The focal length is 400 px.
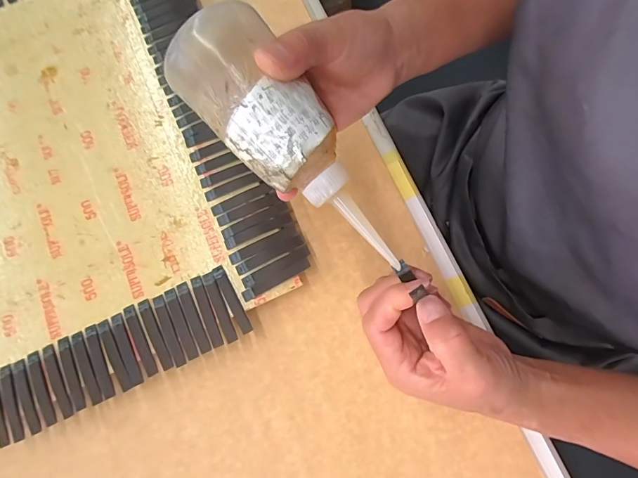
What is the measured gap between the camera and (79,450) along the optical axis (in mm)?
327

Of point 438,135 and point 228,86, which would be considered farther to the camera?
point 438,135

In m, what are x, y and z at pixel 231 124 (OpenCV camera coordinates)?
(-0.048, -0.062, 0.220)

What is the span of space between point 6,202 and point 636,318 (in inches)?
19.56

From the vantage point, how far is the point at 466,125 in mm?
487

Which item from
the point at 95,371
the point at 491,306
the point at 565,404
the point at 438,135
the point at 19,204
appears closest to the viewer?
the point at 565,404

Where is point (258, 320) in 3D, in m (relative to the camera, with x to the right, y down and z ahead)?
(-0.051, 0.069, 0.341)

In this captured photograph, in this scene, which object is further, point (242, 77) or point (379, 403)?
point (379, 403)

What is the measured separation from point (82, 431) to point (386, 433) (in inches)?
9.73

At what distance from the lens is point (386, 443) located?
0.314 meters

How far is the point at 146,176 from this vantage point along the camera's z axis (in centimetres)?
35.8

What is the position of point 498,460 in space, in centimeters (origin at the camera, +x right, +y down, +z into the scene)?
(13.7, 16.8, 30.7)

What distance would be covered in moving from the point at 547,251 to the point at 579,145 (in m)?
0.102

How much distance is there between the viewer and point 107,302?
333mm

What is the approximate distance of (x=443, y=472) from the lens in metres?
0.307

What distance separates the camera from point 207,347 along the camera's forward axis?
0.317m

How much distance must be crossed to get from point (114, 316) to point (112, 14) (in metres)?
0.297

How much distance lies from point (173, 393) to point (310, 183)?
0.222 m

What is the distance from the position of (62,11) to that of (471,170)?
1.499ft

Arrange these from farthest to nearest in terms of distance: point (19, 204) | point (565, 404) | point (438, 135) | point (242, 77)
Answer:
1. point (438, 135)
2. point (19, 204)
3. point (565, 404)
4. point (242, 77)

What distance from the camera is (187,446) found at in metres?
0.323

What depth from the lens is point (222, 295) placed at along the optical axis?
1.071 feet

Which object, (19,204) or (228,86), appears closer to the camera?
(228,86)
